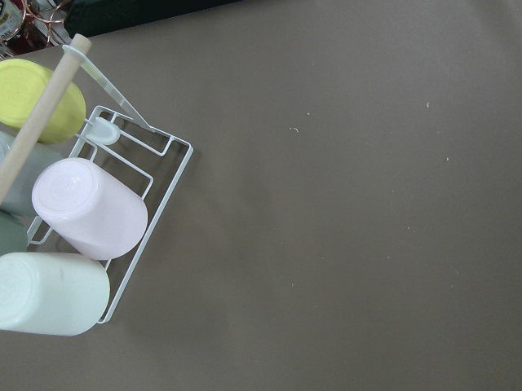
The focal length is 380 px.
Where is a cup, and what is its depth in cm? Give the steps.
Position in the image: (96, 213)
Endpoints: (43, 171), (135, 245)
Size in pixels = sqrt((135 - 43)**2 + (245 - 171)**2) = 118 px
Real size ~ 10.0 cm
Depth = focal length * real size / size in pixels = 380 * 10.0 / 118 = 32.2 cm
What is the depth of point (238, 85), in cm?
47.7
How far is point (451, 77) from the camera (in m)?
0.472
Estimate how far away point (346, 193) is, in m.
0.446
